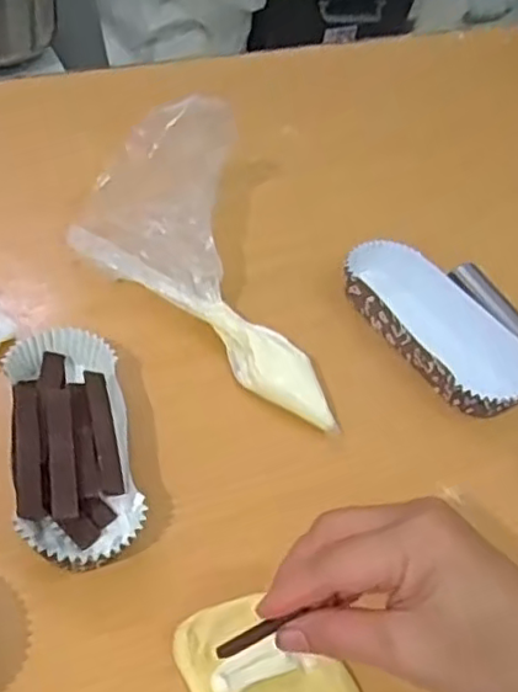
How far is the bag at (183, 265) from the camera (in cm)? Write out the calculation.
Edges: (206, 95), (321, 429)
True span ≈ 23.0 cm
Apparent span = √((321 − 206)² + (429 − 95)²) = 353 px
Focal length ≈ 740 px
Depth = focal length × true span / apparent span = 740 × 23.0 / 353 = 48.2 cm
